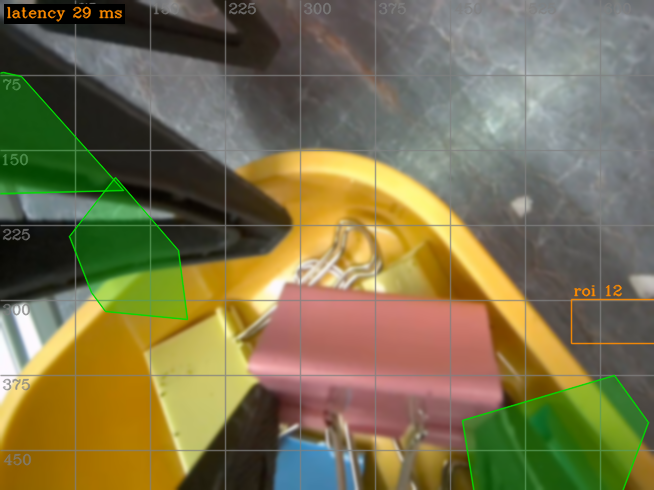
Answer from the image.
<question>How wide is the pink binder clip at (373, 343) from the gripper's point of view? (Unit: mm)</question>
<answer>32 mm</answer>
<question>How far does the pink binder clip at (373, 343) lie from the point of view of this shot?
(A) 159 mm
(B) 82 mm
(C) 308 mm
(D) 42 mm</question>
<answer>B</answer>
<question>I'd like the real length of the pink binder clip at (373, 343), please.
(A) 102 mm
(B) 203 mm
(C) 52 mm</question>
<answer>C</answer>
